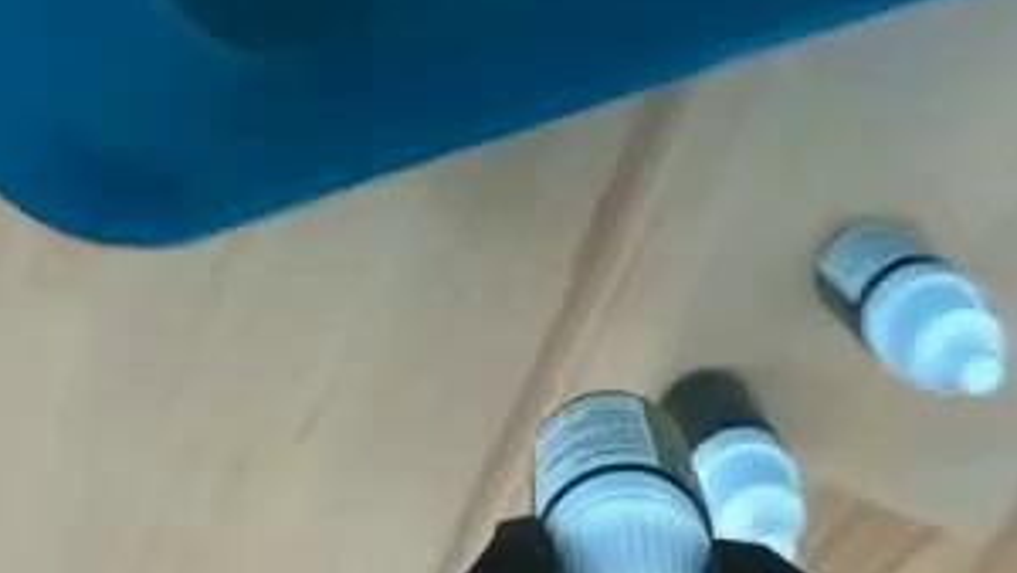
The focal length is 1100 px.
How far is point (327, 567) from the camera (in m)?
0.212
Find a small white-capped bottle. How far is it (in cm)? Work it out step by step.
Location: (910, 303)
Edges: (877, 353), (958, 272)
Size in the image = sqrt((958 - 877)^2 + (353 - 272)^2) = 115 px
Actual size: about 1.7 cm
Distance = focal length * actual size / size in the image = 1100 * 1.7 / 115 = 16.3 cm
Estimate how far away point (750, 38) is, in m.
0.113
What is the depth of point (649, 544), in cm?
10.0
